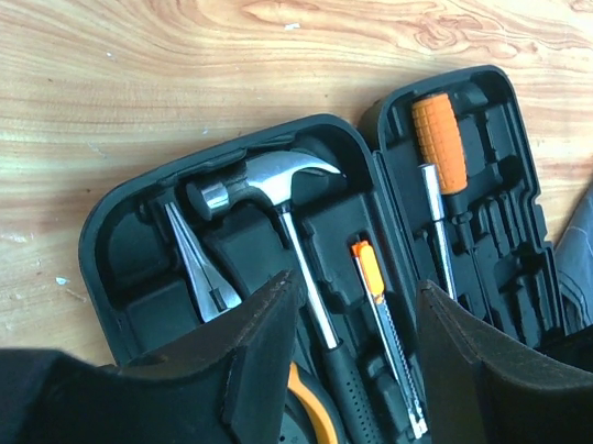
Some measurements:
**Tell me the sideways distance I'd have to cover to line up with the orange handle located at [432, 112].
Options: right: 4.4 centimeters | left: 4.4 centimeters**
right: 4.4 centimeters

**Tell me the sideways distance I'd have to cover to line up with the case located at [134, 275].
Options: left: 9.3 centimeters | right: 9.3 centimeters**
left: 9.3 centimeters

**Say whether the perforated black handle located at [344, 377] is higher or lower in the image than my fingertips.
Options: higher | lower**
lower

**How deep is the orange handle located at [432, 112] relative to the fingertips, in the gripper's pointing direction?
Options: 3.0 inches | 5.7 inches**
5.7 inches

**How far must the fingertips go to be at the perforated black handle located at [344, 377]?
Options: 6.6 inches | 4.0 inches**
4.0 inches

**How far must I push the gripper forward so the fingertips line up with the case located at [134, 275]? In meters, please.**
0.018 meters.

